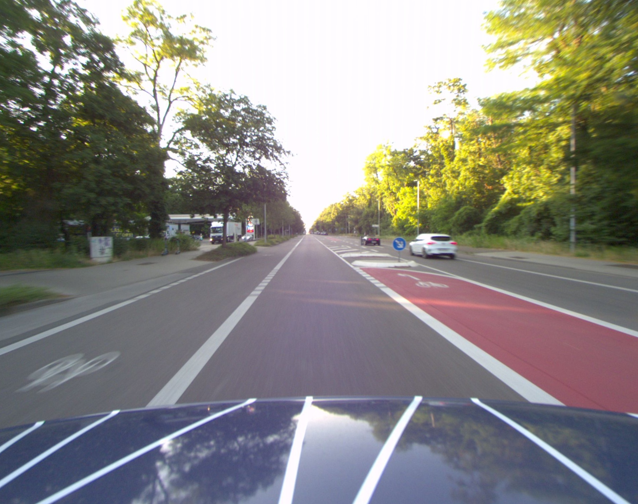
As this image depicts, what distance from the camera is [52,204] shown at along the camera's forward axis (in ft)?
61.8

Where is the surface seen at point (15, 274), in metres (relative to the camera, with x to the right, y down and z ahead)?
(-13.33, 0.97, 13.77)

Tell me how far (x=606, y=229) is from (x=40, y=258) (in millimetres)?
27782

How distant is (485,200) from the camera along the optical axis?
117 ft

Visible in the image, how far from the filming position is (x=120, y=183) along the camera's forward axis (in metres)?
17.8

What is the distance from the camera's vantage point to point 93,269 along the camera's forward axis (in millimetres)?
15467

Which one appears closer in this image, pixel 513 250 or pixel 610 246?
pixel 610 246

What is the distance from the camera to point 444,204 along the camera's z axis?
136 ft

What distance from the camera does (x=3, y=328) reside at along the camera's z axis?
635cm

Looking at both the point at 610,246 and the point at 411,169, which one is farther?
the point at 411,169

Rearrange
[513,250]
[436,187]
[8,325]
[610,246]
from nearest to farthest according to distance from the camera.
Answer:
[8,325]
[610,246]
[513,250]
[436,187]

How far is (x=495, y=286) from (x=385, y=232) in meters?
59.5

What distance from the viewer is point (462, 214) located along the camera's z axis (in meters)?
33.8

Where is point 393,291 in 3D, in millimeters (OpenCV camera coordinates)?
(1954, 1035, 8689)

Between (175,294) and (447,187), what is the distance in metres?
47.9

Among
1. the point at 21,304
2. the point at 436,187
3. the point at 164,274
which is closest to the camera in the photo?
the point at 21,304

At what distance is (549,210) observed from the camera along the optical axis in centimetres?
2271

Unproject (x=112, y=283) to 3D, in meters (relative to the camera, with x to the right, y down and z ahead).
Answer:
(-7.54, 1.14, 11.57)

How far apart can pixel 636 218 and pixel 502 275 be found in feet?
31.0

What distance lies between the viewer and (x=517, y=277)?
1166cm

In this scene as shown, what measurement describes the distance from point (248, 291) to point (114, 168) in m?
13.9

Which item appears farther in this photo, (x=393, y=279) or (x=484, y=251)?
(x=484, y=251)

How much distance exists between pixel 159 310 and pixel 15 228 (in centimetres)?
2129
